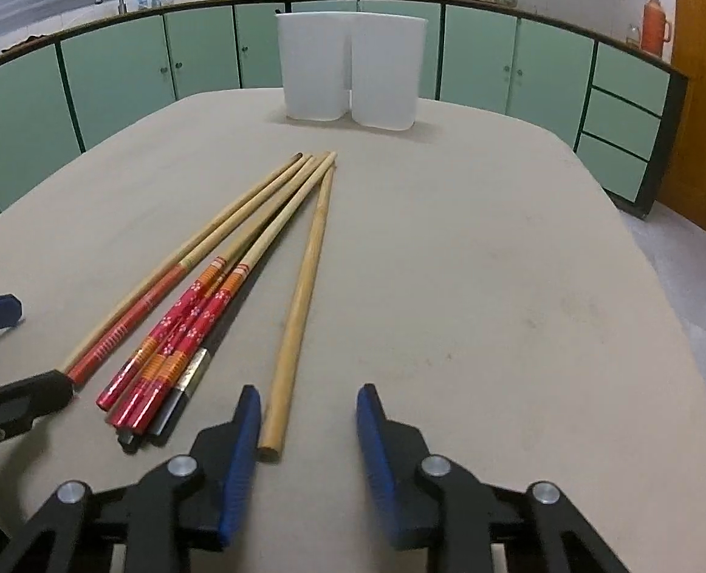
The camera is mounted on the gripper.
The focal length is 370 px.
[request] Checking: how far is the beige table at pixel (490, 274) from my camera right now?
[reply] 189 mm.
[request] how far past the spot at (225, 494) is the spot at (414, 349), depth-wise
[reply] 84 mm.
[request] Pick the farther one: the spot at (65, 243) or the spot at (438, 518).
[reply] The spot at (65, 243).
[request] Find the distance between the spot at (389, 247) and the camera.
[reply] 202 mm.
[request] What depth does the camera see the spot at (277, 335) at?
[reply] 151 mm.
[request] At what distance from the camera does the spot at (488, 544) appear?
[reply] 53 mm.
